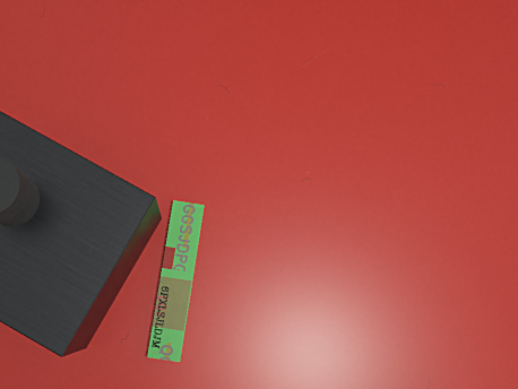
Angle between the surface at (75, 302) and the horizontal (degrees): 0
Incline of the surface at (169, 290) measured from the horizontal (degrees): 0
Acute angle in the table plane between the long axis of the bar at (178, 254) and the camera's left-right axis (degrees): 82
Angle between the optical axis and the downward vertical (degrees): 14
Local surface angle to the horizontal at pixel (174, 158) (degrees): 0
